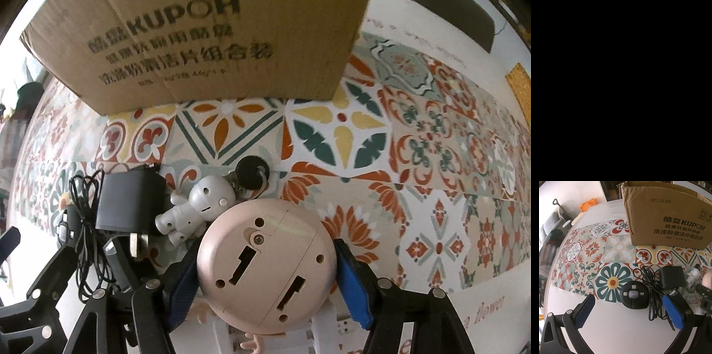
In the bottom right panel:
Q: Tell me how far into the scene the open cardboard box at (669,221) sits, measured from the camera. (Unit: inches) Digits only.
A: 4.6
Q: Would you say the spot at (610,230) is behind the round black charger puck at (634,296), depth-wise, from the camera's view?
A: yes
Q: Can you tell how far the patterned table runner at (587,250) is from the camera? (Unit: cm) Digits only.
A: 24.3
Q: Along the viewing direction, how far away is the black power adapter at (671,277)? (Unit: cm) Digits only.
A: 13.3
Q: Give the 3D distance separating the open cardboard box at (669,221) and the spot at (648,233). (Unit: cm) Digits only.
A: 5.5
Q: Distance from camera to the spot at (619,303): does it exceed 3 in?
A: yes
